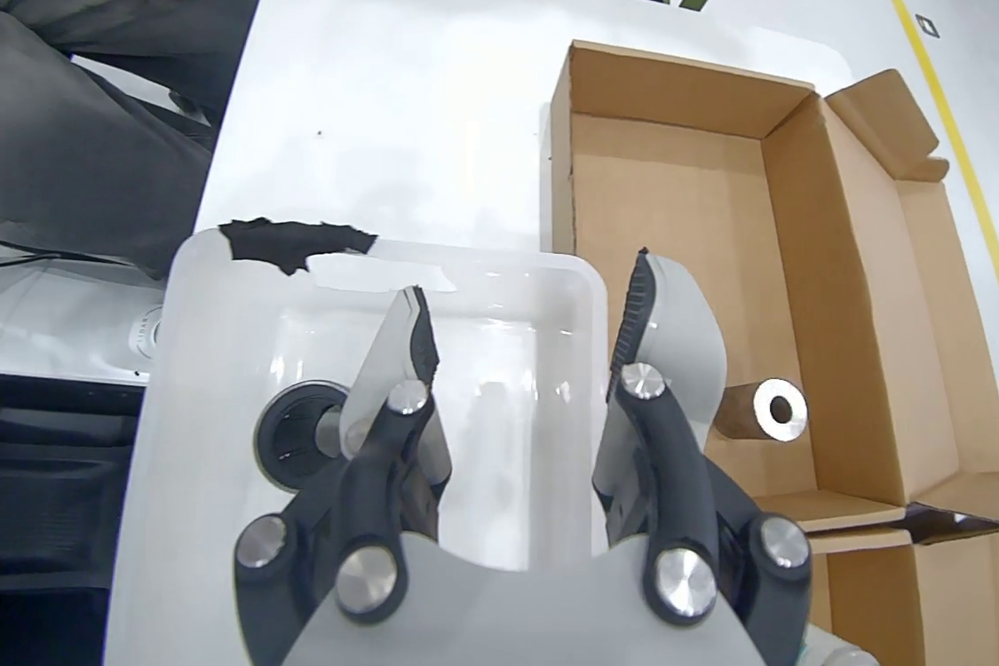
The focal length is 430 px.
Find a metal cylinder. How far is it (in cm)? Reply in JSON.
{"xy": [770, 408], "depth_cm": 27.7}
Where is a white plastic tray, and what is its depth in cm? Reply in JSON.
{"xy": [518, 323], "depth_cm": 30.1}
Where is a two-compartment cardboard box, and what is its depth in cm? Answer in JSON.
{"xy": [805, 212], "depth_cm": 34.3}
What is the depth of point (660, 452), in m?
0.075
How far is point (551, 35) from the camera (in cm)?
38.6
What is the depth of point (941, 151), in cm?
146.1
